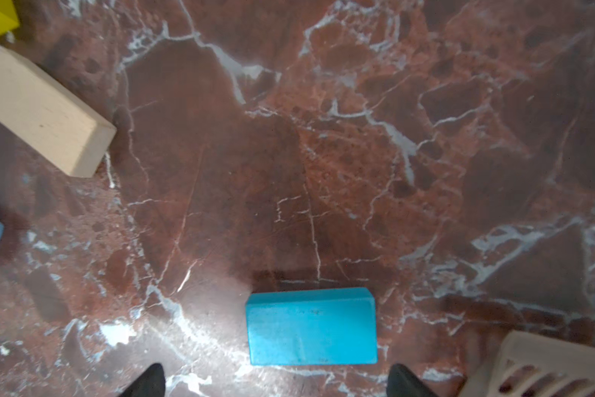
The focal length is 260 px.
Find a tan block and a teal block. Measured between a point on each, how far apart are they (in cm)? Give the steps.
Tan block: at (41, 112), depth ≈ 12.2 cm
Teal block: at (310, 327), depth ≈ 12.1 cm
Gap in the image plane ≈ 16.0 cm
Depth gap = 12.2 − 12.1 = 0.1 cm
Straight-line distance = √(gap in the image plane² + depth gap²) = √(16.0² + 0.1²) = 16.0 cm
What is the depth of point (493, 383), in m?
0.10
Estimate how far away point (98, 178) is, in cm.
13.8
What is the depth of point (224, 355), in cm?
14.2
